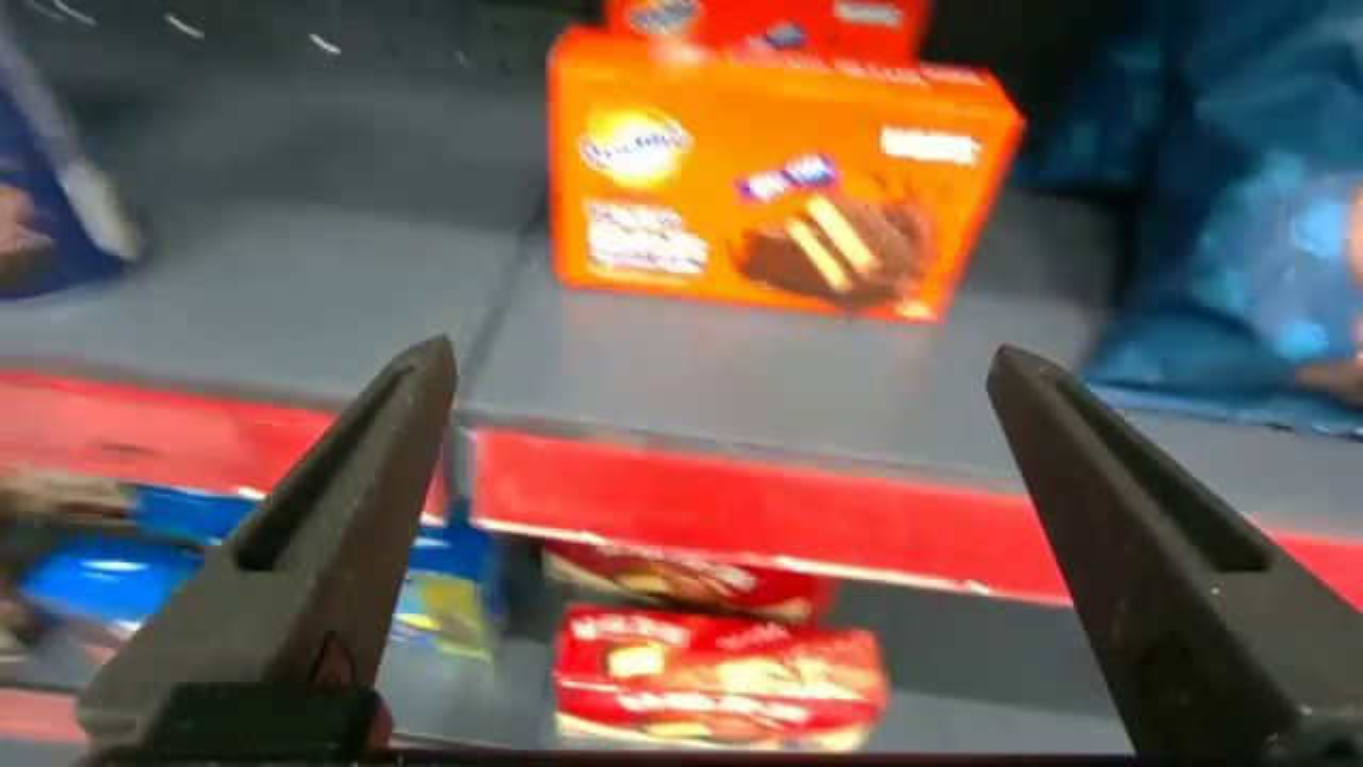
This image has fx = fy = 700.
### How much jaw opening does the orange box at 778,180 require (cm)? Answer in JSON.
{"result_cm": 10.8}

### I'm curious how long the orange box at 778,180 is. Report lengths in cm. Answer in JSON.
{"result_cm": 18.3}

### Looking at this photo, what's the depth of the orange box at 778,180 (cm)? Answer in JSON.
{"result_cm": 28.7}

